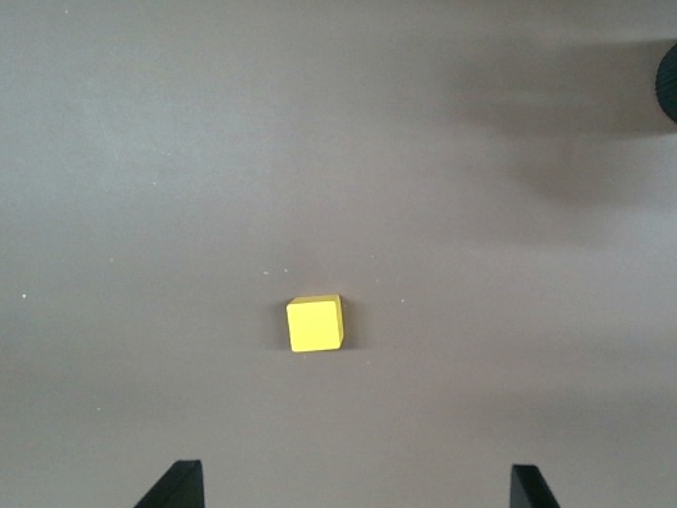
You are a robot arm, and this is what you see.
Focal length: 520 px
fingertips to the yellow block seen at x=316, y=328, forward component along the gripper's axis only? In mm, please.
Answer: 362 mm
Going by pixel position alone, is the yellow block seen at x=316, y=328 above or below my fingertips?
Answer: Above
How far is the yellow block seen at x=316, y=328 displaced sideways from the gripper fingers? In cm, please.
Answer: Left 6.6 cm
